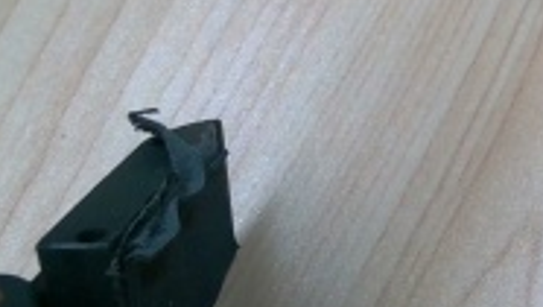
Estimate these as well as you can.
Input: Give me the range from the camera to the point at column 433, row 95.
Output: That's 4.5 in.
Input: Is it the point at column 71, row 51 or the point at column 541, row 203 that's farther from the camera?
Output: The point at column 71, row 51 is the more distant one.
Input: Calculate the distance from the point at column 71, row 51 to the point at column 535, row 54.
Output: Estimated: 3.5 in.
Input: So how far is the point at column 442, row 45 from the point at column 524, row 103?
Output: Around 0.8 in, point to point.
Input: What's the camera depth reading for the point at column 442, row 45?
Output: The depth is 4.6 in.
